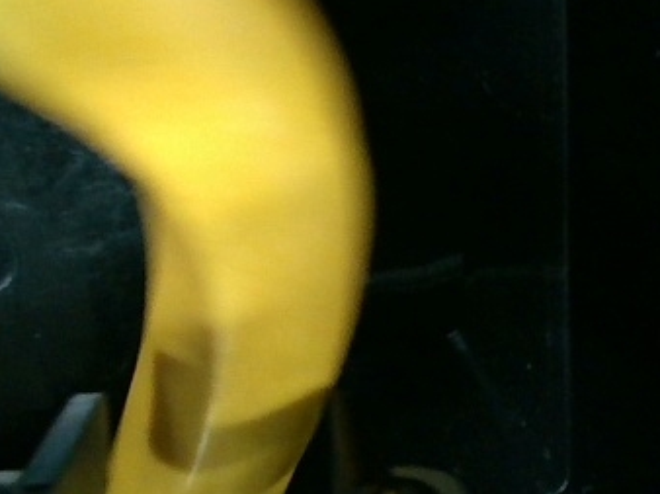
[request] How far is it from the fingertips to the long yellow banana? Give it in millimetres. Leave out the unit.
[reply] 100
